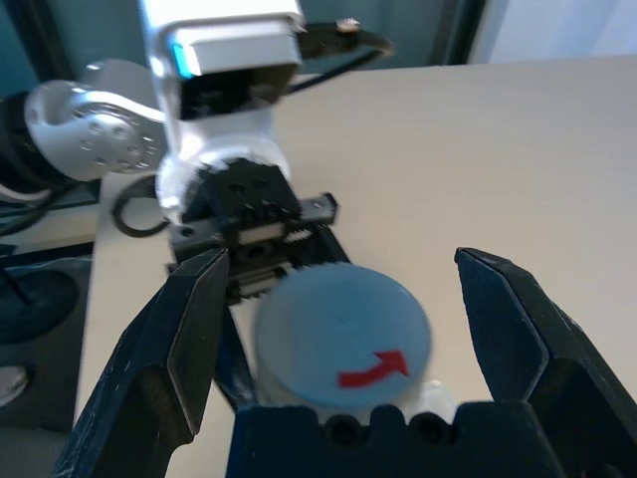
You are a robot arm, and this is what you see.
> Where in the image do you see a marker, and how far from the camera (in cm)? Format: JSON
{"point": null, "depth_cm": null}
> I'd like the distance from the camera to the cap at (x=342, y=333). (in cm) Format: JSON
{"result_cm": 11.1}
